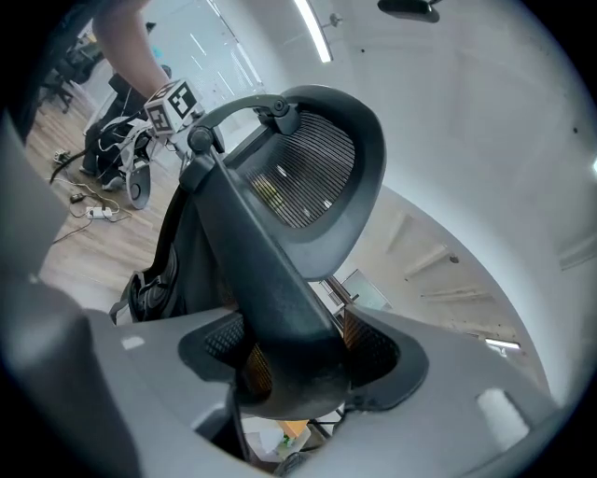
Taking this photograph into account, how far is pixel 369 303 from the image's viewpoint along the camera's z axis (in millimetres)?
6327

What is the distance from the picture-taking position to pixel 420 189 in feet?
3.985

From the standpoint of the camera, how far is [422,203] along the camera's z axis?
1.156 metres

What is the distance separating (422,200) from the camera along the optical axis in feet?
3.823
